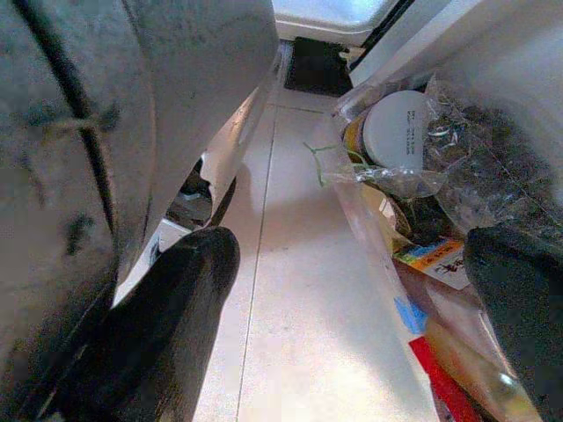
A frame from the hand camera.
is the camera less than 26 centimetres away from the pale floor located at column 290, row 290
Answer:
Nope
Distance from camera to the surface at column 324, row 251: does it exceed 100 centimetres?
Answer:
Nope
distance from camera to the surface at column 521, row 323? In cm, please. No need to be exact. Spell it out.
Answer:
Eight centimetres
